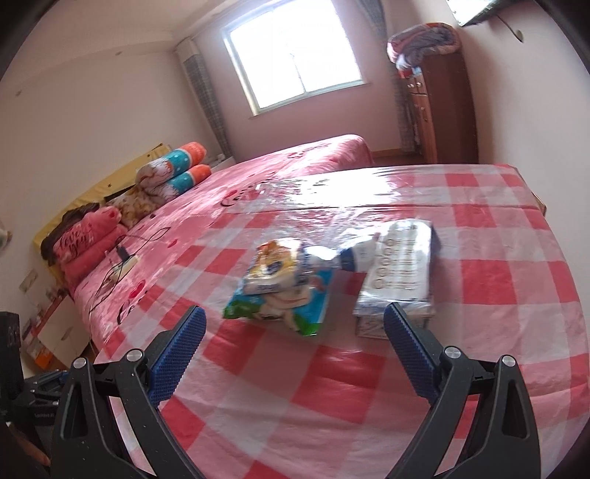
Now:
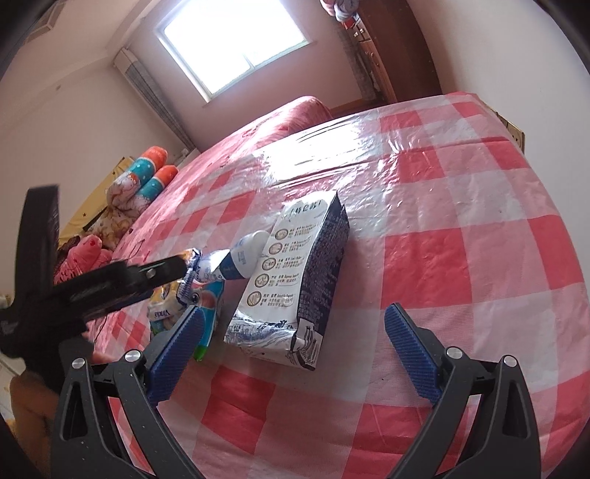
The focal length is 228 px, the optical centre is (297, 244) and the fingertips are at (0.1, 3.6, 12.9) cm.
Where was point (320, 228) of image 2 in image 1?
[428, 243]
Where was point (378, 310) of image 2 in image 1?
[462, 304]
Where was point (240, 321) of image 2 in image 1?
[372, 298]
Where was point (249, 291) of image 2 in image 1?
[371, 278]
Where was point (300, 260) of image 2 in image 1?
[415, 261]
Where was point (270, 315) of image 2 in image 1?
[399, 295]
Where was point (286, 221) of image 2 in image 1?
[391, 234]
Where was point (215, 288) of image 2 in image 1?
[325, 275]
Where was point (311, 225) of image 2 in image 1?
[415, 240]
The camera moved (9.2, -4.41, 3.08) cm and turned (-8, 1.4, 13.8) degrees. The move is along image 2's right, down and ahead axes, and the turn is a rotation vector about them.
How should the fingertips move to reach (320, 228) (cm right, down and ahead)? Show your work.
Same point in image 1: (428, 243)
Lens distortion: too large to triangulate
Depth by eye ~ 14.8 cm
Right of the camera = (x - centre x) * depth / focal length = (320 - 297) * 14.8 / 228 = 1.5 cm
Down from the camera = (y - centre y) * depth / focal length = (228 - 244) * 14.8 / 228 = -1.0 cm
Offset = (right, down, depth) - fingertips = (1.5, -1.0, 14.8) - (0.1, 3.6, 12.9) = (1.4, -4.6, 1.9) cm
Is that point where the fingertips would close? no
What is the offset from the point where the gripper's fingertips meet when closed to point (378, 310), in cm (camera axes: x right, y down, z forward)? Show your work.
Same point in image 1: (462, 304)
Lens distortion: too large to triangulate
Depth by eye ~ 12.6 cm
Right of the camera ~ 4.9 cm
Down from the camera ~ 3.9 cm
Offset = (right, down, depth) - fingertips = (4.9, 3.9, 12.6) - (0.1, 3.6, 12.9) = (4.8, 0.3, -0.3) cm
Is that point where the fingertips would close? maybe
